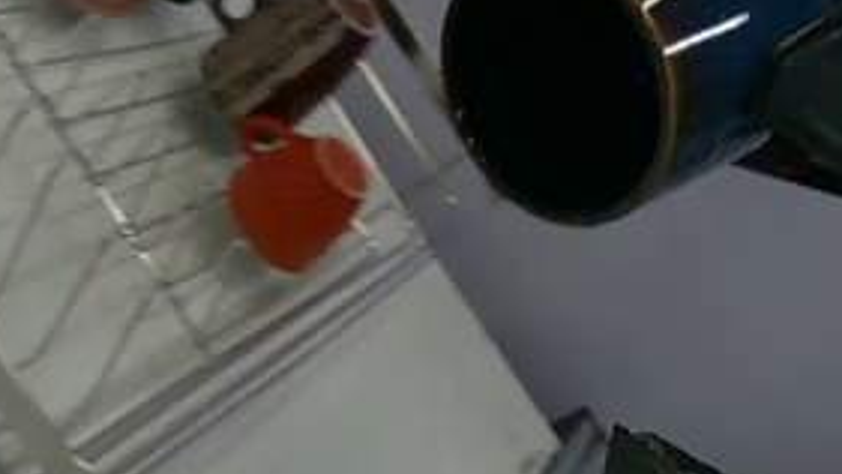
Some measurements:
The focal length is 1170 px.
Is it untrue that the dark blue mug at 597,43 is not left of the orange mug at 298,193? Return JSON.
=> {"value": "no"}
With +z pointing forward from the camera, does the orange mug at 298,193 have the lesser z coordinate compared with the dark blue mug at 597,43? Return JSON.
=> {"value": "no"}
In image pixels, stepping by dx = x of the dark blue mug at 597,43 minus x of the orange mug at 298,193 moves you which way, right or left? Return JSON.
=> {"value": "right"}
